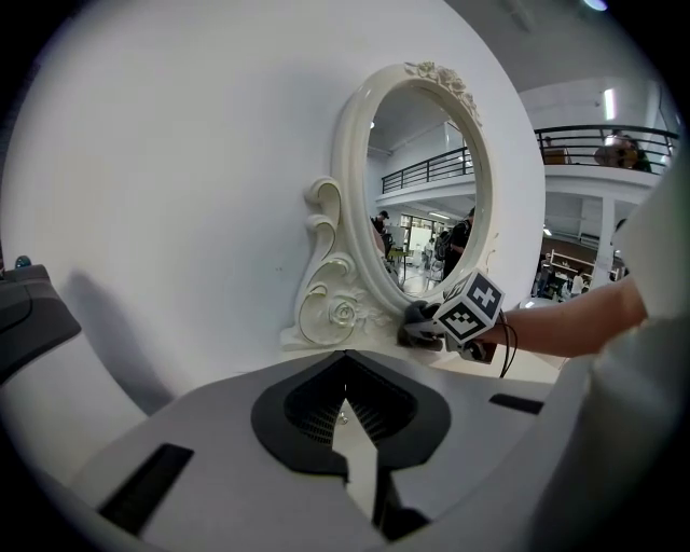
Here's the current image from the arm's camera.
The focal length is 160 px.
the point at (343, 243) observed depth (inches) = 11
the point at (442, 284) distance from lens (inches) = 18
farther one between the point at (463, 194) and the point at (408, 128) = point at (408, 128)
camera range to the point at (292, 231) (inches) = 11
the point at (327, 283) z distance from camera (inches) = 12
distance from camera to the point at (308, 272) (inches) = 11
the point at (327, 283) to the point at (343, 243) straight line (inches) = 3
